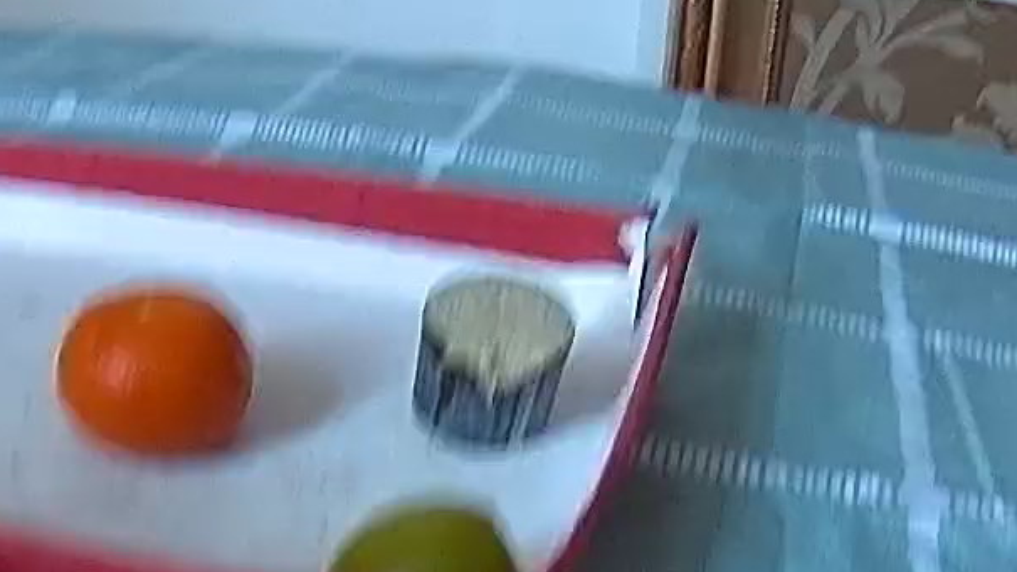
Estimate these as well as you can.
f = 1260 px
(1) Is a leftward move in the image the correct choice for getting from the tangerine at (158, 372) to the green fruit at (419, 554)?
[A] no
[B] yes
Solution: A
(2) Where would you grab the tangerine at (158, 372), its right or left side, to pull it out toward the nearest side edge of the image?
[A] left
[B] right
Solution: A
